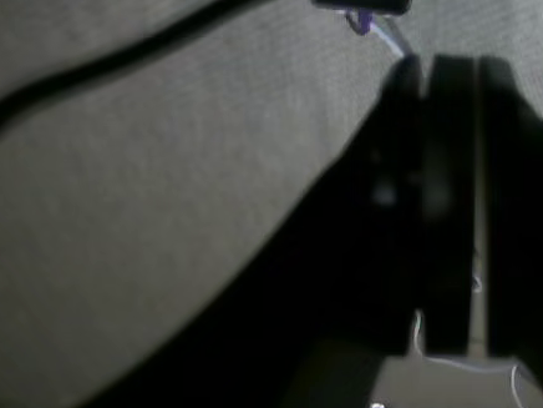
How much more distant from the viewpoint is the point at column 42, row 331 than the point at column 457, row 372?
0.9ft
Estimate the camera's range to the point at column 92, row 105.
3.2ft
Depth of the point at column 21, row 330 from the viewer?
5.0ft
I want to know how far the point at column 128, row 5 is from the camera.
2.7ft
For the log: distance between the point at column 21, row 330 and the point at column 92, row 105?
2.3ft
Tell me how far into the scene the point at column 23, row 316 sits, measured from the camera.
4.8ft
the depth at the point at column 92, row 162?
3.5ft
